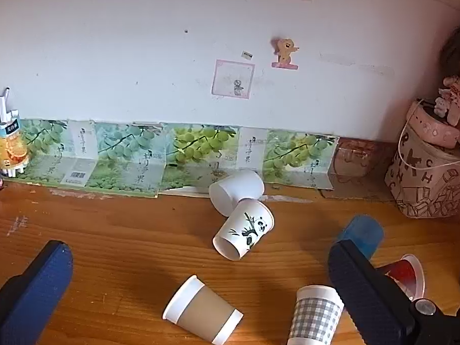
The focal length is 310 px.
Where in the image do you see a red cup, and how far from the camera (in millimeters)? column 406, row 272, 338 mm
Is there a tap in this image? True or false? False
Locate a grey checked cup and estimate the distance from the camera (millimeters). column 313, row 321, 311 mm
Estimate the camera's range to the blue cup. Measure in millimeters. 439
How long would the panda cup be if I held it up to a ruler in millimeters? 103
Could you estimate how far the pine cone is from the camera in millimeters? Pine cone not visible
